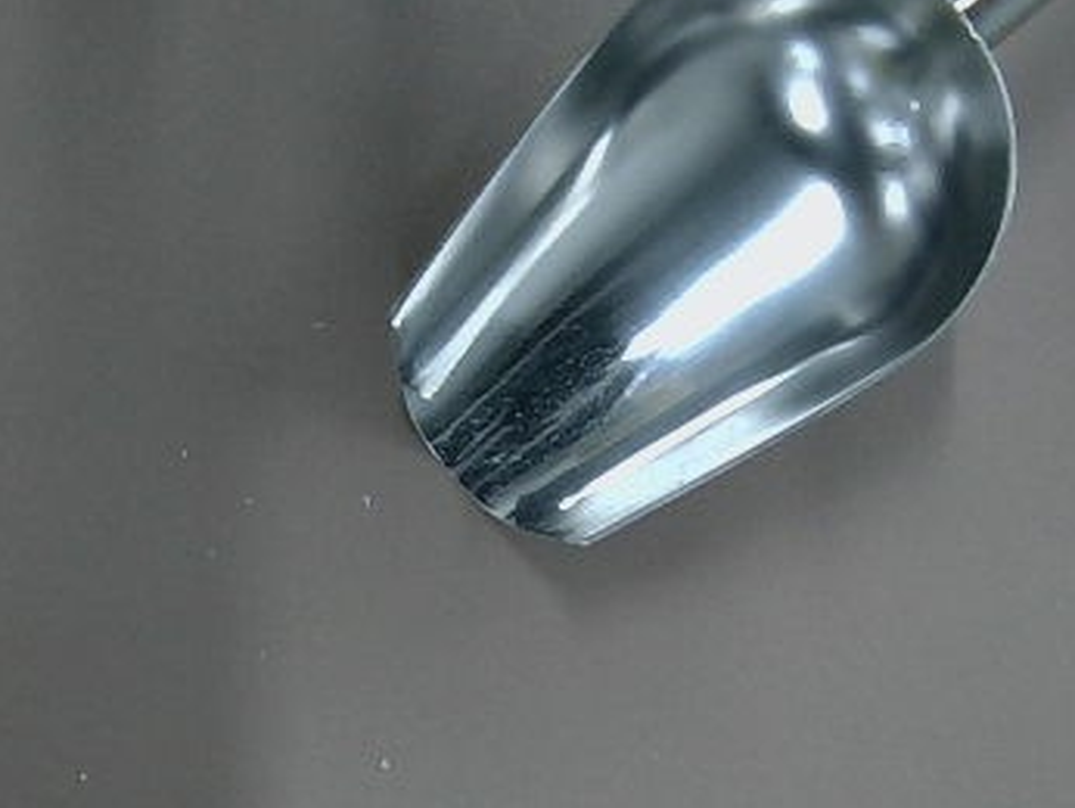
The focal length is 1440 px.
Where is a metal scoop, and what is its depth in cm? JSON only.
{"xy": [753, 203], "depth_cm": 32.3}
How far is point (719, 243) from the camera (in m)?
0.322
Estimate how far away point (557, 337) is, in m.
0.323
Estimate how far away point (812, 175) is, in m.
0.324
